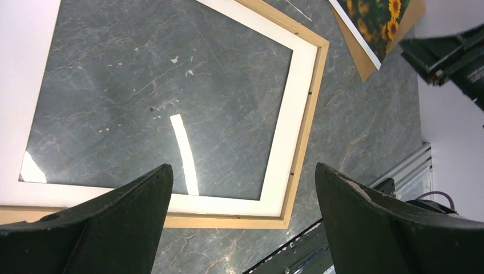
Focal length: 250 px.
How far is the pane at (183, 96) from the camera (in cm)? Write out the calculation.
Real size ≈ 30.8 cm
Endpoints: (41, 85), (279, 104)
Size in the image = √((279 − 41)² + (104 − 85)²) = 239 px
Depth = focal length × real size / size in the image = 250 × 30.8 / 239 = 32.2 cm
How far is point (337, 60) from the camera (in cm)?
47.0
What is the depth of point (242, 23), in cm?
35.8
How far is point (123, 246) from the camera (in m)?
0.088
